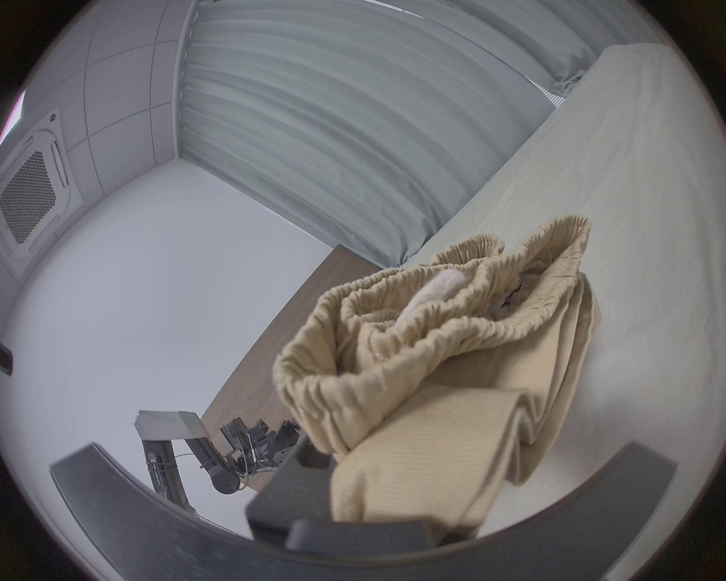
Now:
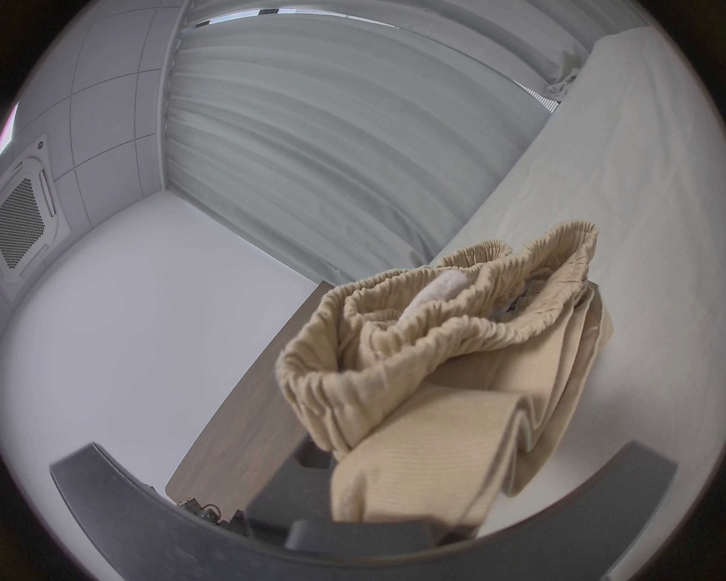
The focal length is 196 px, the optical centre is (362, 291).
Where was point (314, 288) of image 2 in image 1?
[329, 252]
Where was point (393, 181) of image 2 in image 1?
[411, 154]
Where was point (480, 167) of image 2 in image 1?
[489, 148]
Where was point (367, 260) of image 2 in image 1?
[382, 226]
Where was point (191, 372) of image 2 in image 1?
[216, 324]
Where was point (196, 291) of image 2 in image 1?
[218, 251]
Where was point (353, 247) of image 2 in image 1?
[370, 212]
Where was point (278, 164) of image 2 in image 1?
[303, 133]
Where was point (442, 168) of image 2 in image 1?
[455, 146]
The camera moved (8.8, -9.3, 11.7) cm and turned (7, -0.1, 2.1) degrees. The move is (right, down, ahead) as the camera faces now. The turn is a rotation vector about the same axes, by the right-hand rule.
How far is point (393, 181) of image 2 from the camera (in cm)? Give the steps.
Match in image 1: (411, 154)
Lens distortion: too large to triangulate
Estimated depth ≈ 84.0 cm
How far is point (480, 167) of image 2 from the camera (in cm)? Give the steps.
Match in image 1: (489, 148)
Lens distortion: too large to triangulate
Estimated depth ≈ 66.7 cm
